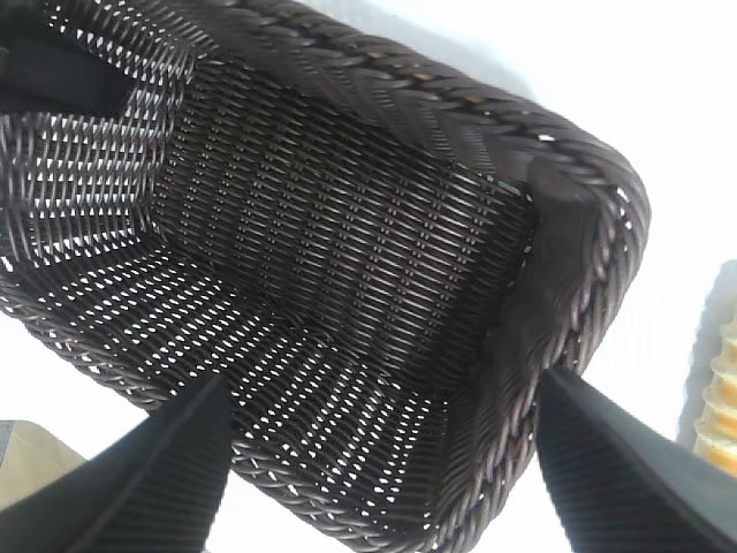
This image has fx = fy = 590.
> From the camera, how far is the point at column 105, row 128?
33.4 centimetres
> Depth of the basket near column 461, row 99 from the viewer?
21.4 centimetres
> Give me the depth of the point at column 539, row 351.
22.2 centimetres
> Tell me the depth offset from the point at column 565, row 381 to the point at column 377, row 266.
22.8 centimetres
> How far back from the lens is the point at column 580, row 249?
22.0 centimetres
